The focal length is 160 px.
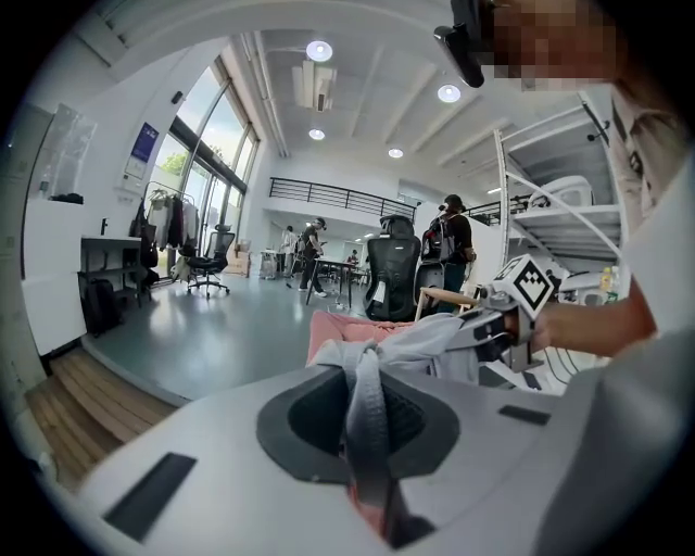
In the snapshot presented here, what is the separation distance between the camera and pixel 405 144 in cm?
502.2

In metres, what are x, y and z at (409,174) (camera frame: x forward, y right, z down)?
(5.765, 2.469, -4.170)

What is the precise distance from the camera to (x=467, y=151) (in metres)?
4.141

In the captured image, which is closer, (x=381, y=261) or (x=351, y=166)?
(x=381, y=261)

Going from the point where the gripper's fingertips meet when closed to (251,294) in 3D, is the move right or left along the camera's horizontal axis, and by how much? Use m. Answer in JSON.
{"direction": "left", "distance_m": 1.663}

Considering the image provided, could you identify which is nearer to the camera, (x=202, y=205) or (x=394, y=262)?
(x=394, y=262)

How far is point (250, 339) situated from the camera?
4.174 feet

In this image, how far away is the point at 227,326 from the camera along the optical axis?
4.521ft

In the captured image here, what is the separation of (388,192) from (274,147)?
15.709 feet

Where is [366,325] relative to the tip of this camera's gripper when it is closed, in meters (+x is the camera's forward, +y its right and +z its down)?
(0.527, 0.062, 0.140)

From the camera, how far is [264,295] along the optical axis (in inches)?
102.91

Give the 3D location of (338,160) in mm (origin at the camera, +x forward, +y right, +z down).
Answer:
(5559, -414, -4550)

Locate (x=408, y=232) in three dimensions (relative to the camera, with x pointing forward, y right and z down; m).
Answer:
(1.128, 0.435, -0.321)

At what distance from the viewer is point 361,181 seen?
582.4cm

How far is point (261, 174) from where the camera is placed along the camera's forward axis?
4.608m

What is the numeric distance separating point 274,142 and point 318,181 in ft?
7.630

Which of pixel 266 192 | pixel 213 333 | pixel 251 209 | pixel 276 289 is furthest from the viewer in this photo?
pixel 266 192

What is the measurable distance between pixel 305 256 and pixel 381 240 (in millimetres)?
2141

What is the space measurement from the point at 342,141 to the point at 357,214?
304.5cm

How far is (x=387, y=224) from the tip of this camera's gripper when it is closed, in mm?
1218

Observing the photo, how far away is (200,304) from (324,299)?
1.994 meters

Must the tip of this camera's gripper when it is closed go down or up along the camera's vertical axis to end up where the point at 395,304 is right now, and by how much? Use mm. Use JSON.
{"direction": "down", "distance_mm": 169}

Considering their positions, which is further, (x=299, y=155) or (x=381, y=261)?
(x=299, y=155)

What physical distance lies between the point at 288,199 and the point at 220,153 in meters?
3.082

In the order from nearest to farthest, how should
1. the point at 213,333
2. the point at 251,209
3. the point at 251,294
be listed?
the point at 213,333 → the point at 251,294 → the point at 251,209

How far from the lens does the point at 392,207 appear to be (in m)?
6.154

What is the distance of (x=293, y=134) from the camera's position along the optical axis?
15.971 feet
